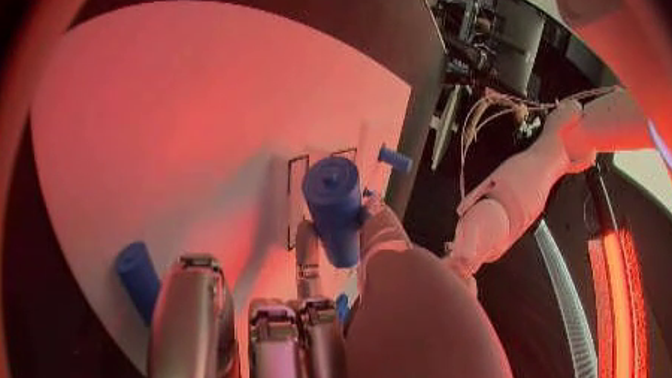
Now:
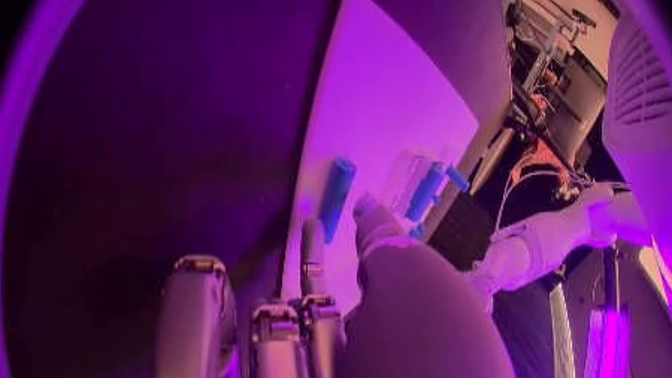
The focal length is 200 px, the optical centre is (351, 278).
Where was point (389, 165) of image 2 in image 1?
[257, 192]
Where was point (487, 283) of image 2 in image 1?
[465, 264]
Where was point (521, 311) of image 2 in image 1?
[510, 262]
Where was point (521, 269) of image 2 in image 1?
[501, 233]
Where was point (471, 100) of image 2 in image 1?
[382, 55]
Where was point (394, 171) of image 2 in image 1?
[276, 194]
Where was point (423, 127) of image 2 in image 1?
[301, 113]
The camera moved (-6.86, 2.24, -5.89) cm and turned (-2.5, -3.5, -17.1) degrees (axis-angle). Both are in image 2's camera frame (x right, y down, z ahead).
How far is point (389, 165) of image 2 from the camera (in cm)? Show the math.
Same point in image 1: (257, 192)
Lens distortion: too large to triangulate
Estimated depth ≈ 16.9 cm
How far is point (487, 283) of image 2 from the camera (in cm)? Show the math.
Same point in image 1: (465, 264)
Lens distortion: too large to triangulate
Estimated depth ≈ 33.8 cm
